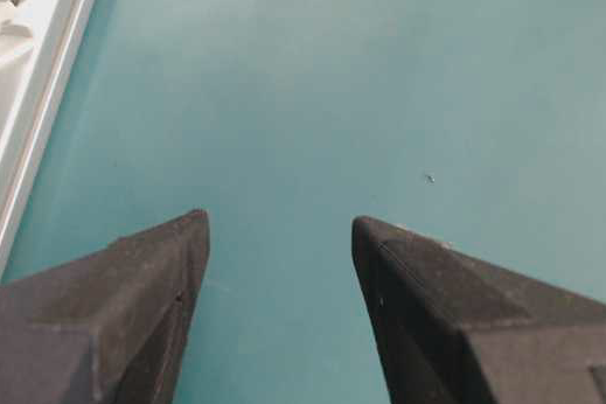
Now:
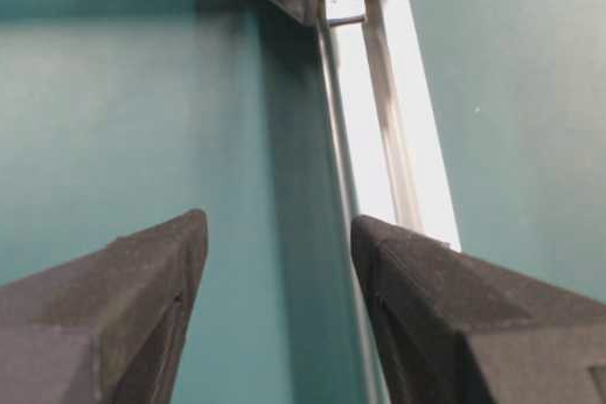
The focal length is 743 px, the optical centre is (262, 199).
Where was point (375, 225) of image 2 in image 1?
on the gripper
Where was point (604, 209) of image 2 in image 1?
out of view
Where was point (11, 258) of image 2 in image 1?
[479, 66]
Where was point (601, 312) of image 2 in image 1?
on the gripper
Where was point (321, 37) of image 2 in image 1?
out of view
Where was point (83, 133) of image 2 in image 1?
out of view
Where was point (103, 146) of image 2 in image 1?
out of view
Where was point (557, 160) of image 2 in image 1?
out of view
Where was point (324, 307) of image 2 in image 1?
out of view
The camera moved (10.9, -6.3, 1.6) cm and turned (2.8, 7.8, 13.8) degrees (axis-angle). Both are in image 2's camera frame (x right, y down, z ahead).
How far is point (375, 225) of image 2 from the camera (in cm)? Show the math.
Match in image 1: it moves with the camera, so can't triangulate
Depth ≈ 13.6 cm
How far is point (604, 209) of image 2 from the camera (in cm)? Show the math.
Match in image 1: out of view, so can't triangulate
Depth ≈ 26.3 cm
